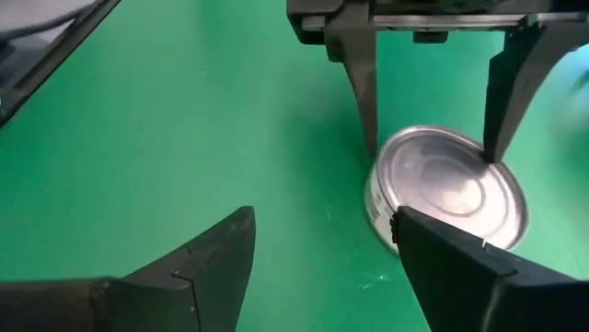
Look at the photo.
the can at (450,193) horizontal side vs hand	right
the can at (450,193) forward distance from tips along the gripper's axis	54 mm
